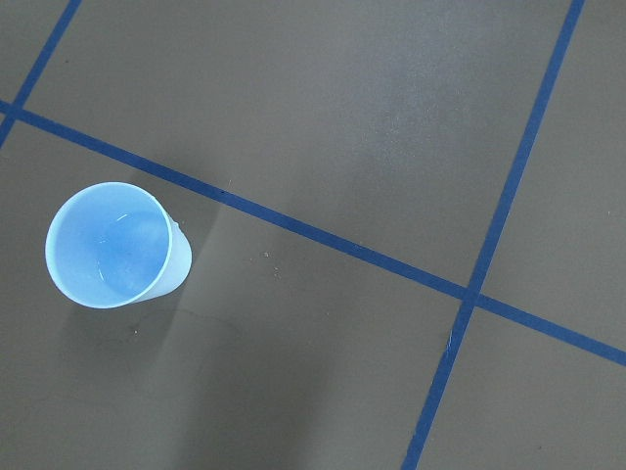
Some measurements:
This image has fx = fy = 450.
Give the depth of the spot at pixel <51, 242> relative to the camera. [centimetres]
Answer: 27.6 centimetres
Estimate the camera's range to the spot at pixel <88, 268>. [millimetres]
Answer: 311 millimetres
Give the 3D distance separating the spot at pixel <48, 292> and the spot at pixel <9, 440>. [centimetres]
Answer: 11.1 centimetres
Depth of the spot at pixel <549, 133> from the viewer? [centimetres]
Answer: 37.1 centimetres
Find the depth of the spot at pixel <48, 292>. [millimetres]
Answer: 352 millimetres
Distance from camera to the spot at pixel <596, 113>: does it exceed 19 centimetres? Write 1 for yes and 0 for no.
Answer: 1
